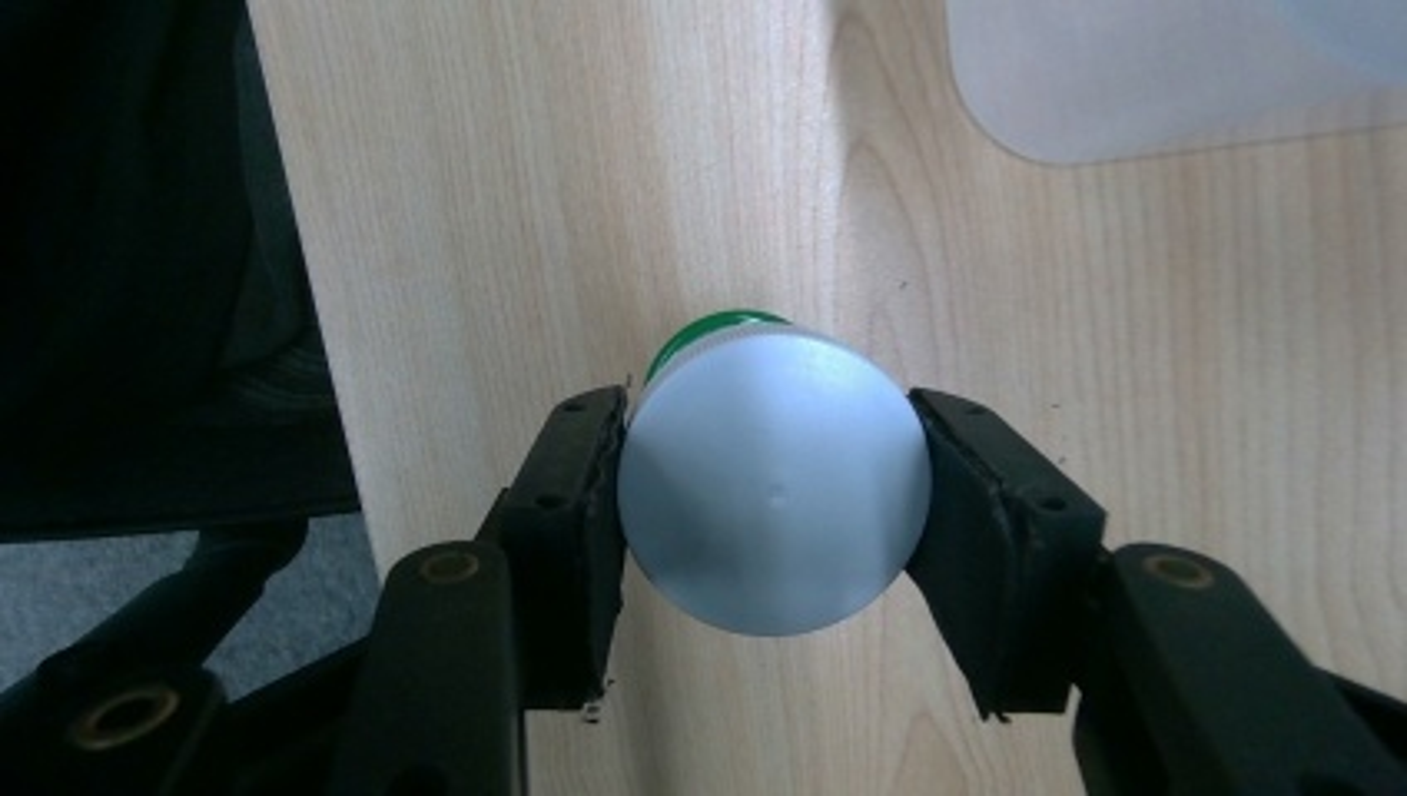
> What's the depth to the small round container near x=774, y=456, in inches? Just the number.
3
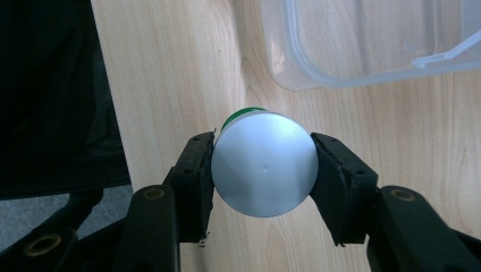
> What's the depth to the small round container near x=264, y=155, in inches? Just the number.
3
